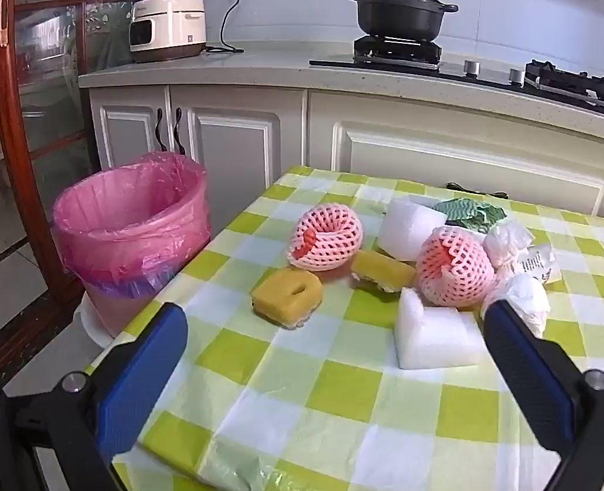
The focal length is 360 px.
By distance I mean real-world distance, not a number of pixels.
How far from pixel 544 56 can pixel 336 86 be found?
32.06 inches

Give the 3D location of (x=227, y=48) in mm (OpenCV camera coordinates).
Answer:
(-285, -702, 1150)

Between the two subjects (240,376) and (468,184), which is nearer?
(240,376)

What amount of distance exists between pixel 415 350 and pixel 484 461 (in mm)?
121

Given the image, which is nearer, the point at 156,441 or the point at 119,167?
the point at 156,441

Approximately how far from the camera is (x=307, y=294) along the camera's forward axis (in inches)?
14.52

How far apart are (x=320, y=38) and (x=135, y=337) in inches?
45.57

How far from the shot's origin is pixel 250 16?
1.164m

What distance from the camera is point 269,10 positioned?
3.696 feet

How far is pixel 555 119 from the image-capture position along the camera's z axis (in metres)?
0.493

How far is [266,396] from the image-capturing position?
11.70 inches

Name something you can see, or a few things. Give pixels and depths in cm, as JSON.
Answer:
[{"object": "black pot", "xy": [398, 11], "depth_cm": 68.4}, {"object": "white foam block", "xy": [433, 335], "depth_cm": 30.4}, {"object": "green patterned wrapper", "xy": [471, 213], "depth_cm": 42.2}, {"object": "table", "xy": [395, 405], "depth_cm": 28.4}, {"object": "pink bag", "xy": [133, 230], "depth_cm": 38.6}]

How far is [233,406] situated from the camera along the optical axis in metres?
0.287

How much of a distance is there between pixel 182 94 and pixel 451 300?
765 millimetres

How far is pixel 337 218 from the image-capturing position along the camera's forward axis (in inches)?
16.27

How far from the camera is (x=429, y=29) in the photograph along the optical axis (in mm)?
720

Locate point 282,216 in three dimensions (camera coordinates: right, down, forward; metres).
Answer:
(-0.030, -0.044, 0.560)

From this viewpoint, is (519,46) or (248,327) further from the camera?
(519,46)
